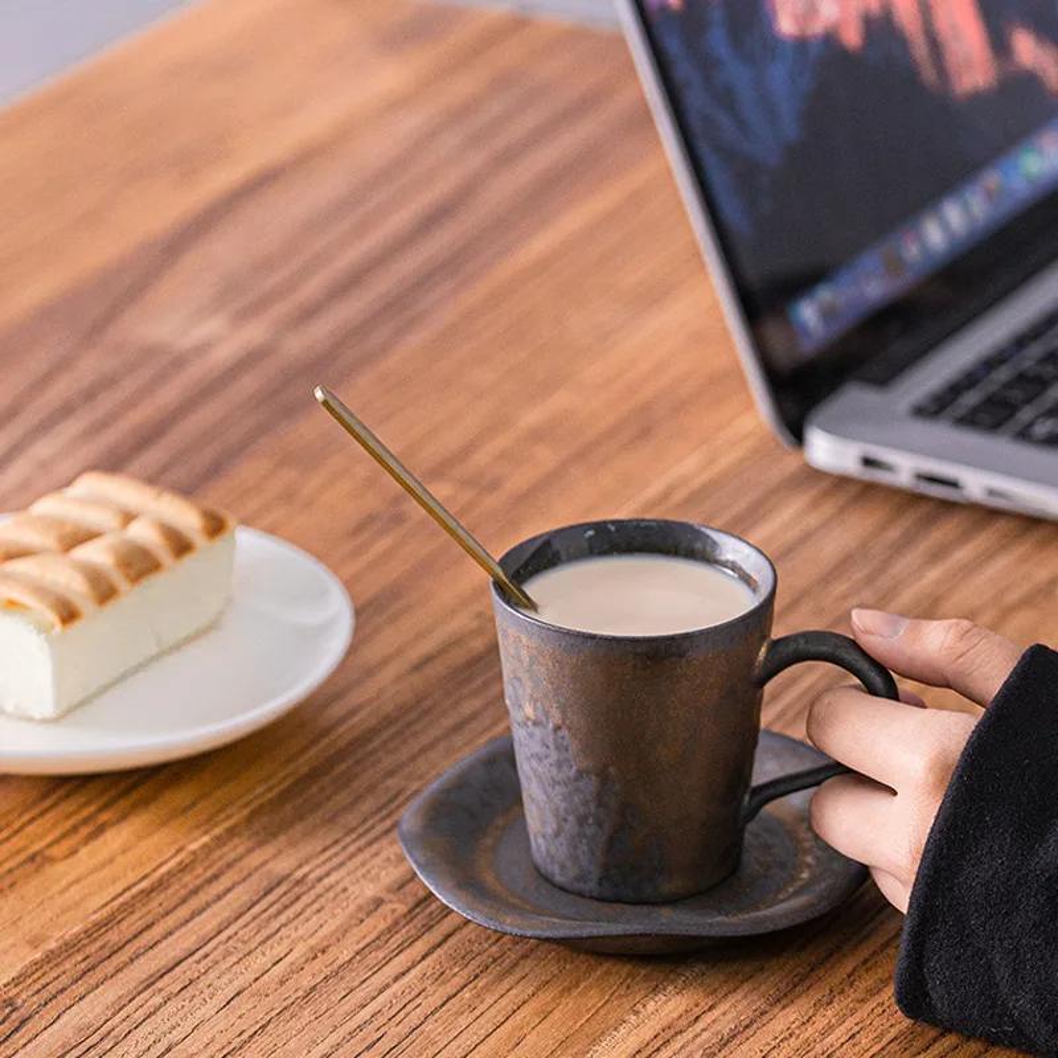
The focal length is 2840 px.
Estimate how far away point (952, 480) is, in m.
1.091
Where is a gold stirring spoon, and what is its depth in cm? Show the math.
Position in the image: (422, 495)
Endpoints: (316, 386), (533, 611)
Apparent size = √((533 - 316)² + (611 - 386)²) = 313 px
Real size ≈ 9.1 cm
Depth = focal length · real size / apparent size = 2840 · 9.1 / 313 = 82.6 cm
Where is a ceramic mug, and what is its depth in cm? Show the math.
Position in the image: (647, 722)
Endpoints: (615, 897), (683, 524)
Apparent size = √((683 - 615)² + (897 - 524)²) = 379 px
Real size ≈ 11.1 cm
Depth = focal length · real size / apparent size = 2840 · 11.1 / 379 = 83.2 cm
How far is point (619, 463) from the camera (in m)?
1.143
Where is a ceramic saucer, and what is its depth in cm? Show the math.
Position in the image: (525, 902)
Endpoints: (402, 847), (862, 878)
Apparent size = √((862 - 402)² + (878 - 847)²) = 461 px
Real size ≈ 14.0 cm
Depth = focal length · real size / apparent size = 2840 · 14.0 / 461 = 86.2 cm
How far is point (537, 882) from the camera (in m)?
0.866
